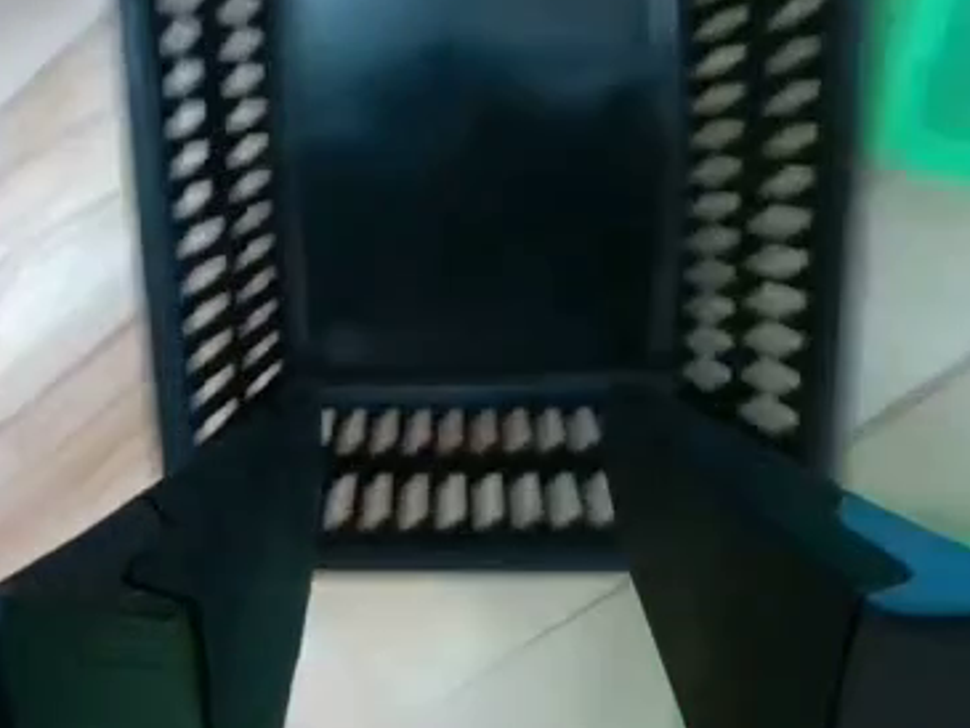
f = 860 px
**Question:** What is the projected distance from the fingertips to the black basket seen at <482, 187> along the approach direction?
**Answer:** 84 millimeters

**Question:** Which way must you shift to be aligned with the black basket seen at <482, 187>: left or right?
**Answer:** right

